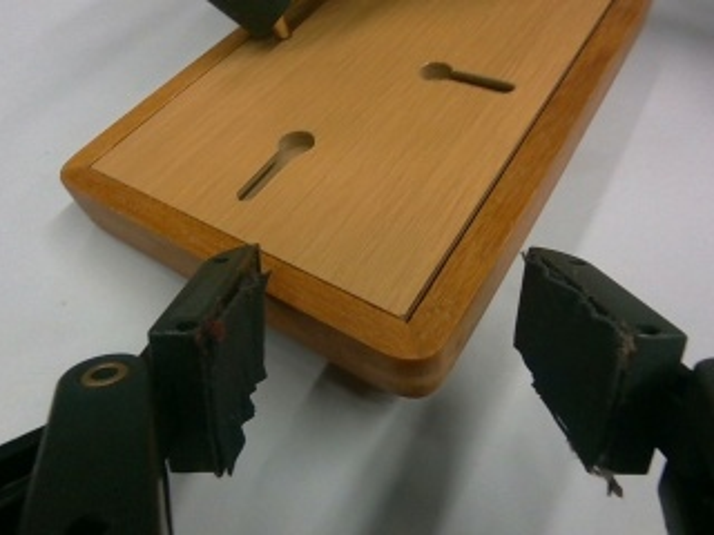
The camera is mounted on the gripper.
In terms of distance to the camera, between pixel <572, 117> and pixel <579, 433> the larger belongs to pixel <572, 117>.
The depth of pixel <663, 433> is 71 millimeters.
The camera is separated from pixel <237, 308> by 79 millimeters.
